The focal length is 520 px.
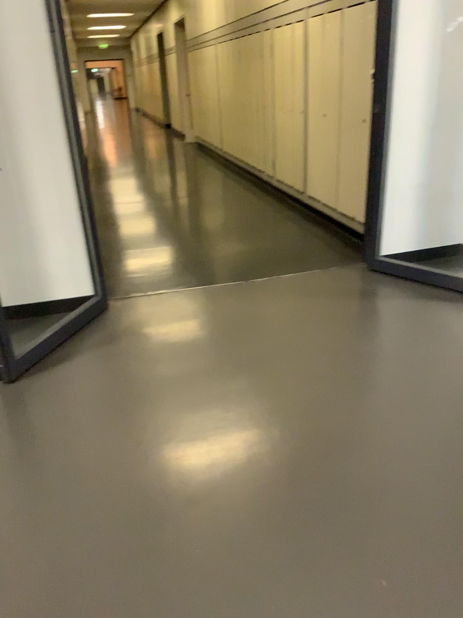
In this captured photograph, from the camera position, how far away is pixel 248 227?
16.0 feet

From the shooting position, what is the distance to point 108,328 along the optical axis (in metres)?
3.16

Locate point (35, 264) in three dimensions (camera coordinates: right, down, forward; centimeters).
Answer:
(-123, -28, 327)

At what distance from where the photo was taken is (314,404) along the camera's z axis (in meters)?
2.36

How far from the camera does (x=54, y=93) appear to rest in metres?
2.91

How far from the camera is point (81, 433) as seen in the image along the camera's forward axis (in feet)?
7.31

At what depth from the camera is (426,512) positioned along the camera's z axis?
1.76 meters

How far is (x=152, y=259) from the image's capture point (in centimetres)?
424

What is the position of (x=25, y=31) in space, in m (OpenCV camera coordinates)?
(-1.10, -1.48, 2.78)

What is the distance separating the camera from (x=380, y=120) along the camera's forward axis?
11.6ft

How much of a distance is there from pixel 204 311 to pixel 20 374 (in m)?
1.16

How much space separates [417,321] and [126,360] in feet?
5.51

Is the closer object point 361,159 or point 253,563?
point 253,563

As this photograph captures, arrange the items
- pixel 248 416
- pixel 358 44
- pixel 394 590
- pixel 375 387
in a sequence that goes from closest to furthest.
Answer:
1. pixel 394 590
2. pixel 248 416
3. pixel 375 387
4. pixel 358 44

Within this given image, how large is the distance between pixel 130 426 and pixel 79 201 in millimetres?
1568

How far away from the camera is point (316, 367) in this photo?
8.65ft

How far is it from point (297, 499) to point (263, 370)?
888 mm

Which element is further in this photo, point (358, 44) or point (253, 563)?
point (358, 44)

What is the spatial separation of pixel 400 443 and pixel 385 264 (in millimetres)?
1963

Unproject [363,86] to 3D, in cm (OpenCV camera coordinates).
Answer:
(100, -168, 394)

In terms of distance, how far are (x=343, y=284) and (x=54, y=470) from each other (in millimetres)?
2299

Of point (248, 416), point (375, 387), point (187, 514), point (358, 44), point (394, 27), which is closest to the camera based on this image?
point (187, 514)

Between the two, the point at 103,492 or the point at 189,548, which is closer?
the point at 189,548
